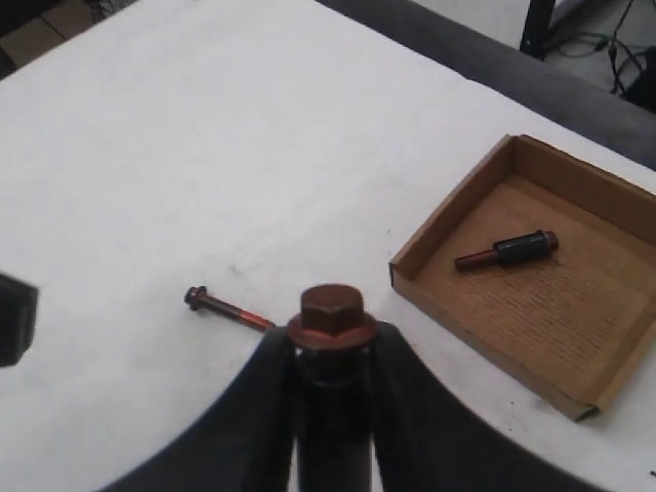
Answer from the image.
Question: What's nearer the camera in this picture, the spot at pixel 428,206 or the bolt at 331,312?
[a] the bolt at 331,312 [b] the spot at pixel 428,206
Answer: a

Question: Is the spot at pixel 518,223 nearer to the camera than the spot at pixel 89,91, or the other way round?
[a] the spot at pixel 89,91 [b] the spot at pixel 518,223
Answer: b

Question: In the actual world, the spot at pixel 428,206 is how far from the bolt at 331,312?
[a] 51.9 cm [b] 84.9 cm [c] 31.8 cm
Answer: c

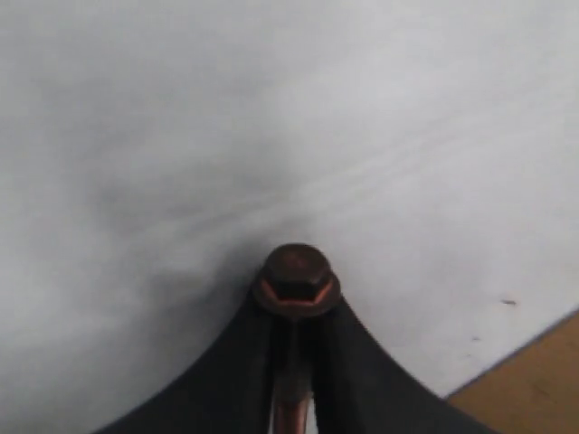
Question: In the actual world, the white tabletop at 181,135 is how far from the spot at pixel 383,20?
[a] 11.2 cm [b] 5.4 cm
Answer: b

